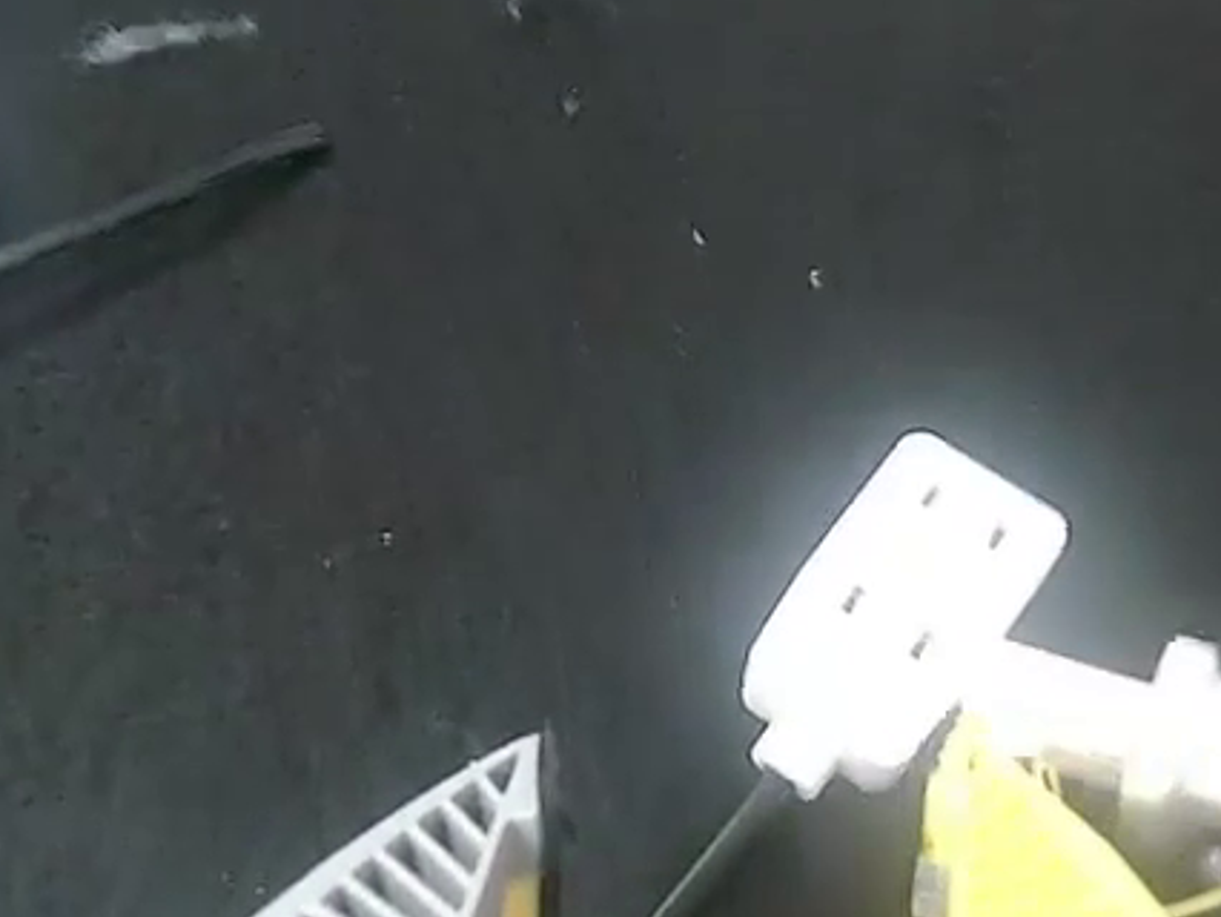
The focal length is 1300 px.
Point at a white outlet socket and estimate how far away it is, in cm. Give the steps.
Position in the image: (910, 608)
Endpoints: (782, 777), (993, 469)
Apparent size = √((993 − 782)² + (777 − 469)²) = 373 px
True size ≈ 5.8 cm
Depth = focal length × true size ÷ apparent size = 1300 × 5.8 ÷ 373 = 20.2 cm
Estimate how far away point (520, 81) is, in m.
0.264
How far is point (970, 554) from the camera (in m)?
0.196
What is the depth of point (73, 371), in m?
0.229
